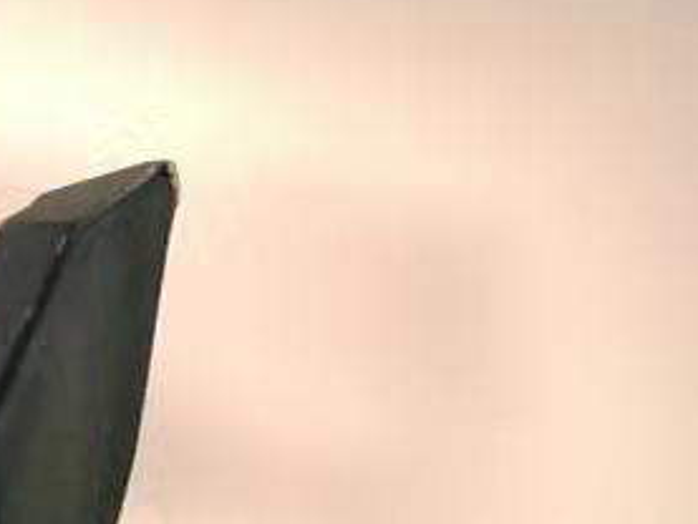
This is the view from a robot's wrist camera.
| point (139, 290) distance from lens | 0.093 m. |
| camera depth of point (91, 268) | 0.078 m. |
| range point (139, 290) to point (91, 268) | 0.015 m. |
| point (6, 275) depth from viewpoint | 0.073 m. |
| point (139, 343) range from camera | 0.093 m. |
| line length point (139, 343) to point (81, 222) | 0.018 m. |
